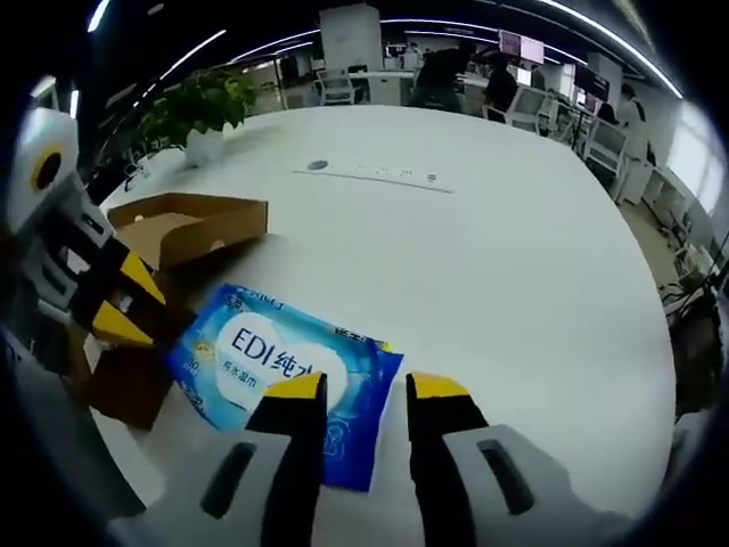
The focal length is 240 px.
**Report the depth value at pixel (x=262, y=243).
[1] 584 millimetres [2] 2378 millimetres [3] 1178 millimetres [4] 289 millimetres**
4

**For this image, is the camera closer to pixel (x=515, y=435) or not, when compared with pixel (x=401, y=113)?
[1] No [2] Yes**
2

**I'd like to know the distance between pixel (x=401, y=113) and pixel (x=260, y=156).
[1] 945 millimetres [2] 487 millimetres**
2

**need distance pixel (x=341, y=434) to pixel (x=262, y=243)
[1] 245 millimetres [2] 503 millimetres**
1

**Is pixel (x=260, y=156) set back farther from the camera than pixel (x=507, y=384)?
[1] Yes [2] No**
1

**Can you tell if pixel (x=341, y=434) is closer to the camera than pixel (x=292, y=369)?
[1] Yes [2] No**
1

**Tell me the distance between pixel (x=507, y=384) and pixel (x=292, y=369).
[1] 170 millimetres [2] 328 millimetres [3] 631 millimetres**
1

